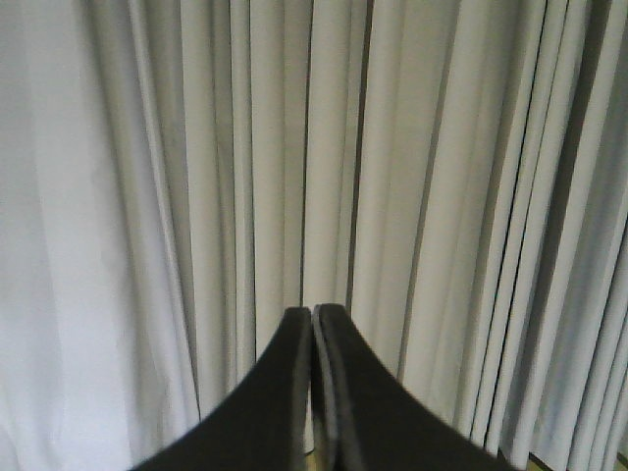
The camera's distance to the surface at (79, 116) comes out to 88 centimetres.
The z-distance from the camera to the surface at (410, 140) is 100 centimetres.
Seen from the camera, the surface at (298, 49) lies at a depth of 94 centimetres.
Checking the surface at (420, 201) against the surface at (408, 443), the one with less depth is the surface at (408, 443).
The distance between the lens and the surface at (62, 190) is 93 centimetres.
